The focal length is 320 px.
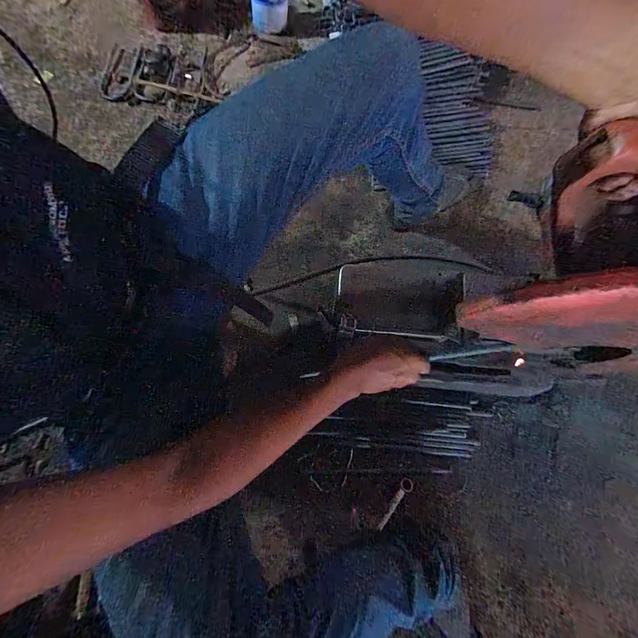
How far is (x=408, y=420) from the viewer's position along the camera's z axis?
2.298ft

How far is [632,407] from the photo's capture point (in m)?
0.71

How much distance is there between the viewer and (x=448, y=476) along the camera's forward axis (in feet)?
2.22

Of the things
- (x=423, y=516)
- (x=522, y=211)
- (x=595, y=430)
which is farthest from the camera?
(x=522, y=211)

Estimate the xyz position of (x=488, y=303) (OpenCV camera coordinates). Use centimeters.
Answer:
(17.0, -1.5, 33.2)

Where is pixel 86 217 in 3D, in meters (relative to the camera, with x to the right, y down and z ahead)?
(-0.261, -0.114, 0.354)

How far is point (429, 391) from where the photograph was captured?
725mm

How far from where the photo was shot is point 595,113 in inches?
9.79

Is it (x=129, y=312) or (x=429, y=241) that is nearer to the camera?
(x=129, y=312)

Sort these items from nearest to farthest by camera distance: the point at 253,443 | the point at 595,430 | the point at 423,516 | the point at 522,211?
1. the point at 253,443
2. the point at 423,516
3. the point at 595,430
4. the point at 522,211

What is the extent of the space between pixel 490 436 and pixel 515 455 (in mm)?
65

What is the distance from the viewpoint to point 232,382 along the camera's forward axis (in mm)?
406

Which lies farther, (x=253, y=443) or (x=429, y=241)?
(x=429, y=241)

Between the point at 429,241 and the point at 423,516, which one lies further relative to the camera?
the point at 429,241

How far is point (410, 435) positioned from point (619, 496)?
1.411 feet

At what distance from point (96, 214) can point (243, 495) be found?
20.82 inches

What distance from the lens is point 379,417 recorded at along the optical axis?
704 mm

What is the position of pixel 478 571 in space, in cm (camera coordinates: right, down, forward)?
(30.4, 48.4, 62.8)

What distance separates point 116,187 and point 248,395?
28.8 centimetres

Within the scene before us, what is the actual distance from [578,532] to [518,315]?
62.0 cm

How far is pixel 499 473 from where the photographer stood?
2.281 feet

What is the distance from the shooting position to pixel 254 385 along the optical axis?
41.3cm

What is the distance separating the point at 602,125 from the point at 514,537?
0.73m
